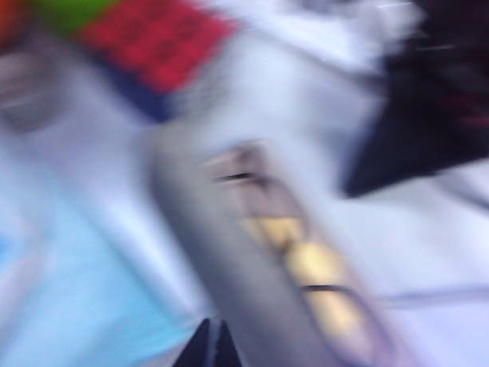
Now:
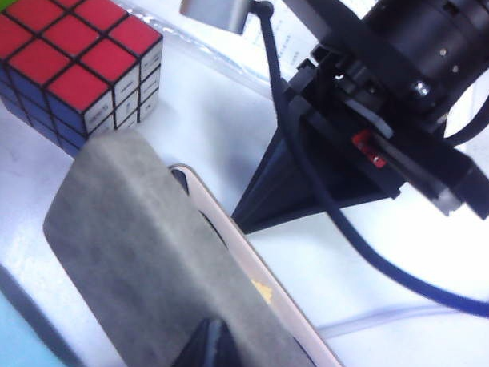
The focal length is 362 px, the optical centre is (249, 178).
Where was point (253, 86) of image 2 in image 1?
[330, 71]
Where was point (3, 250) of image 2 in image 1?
[117, 209]
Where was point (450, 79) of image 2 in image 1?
moved
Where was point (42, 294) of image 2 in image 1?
[145, 247]
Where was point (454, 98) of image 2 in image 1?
moved
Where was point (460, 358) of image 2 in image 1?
out of view
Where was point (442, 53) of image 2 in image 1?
out of view
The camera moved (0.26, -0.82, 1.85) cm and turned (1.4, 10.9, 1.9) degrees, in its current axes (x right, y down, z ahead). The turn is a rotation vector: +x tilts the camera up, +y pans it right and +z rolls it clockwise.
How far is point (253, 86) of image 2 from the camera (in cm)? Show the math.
Match in image 1: (330, 71)
Lens distortion: small
Corrected for the turn = (330, 71) rotated by (-1.4, -10.9, -1.9) degrees = (256, 81)
Parallax in y = 81 − 86 = -5 px, too small to triangulate
Depth by eye ≈ 24.4 cm
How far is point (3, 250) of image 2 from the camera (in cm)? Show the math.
Match in image 1: (117, 209)
Lens distortion: small
Corrected for the turn = (117, 209) rotated by (-1.4, -10.9, -1.9) degrees = (33, 227)
Parallax in x = 33 − 3 = 30 px
Pixels from centre = 33 − 249 = -216 px
Depth = (focal length × move right − pixels from centre × move ahead) / parallax = (362 × 0.26 − (-216) × 1.85) / 30 = (94.12 − (-399.6)) / 30 = 493.72 / 30 = 16.5 cm
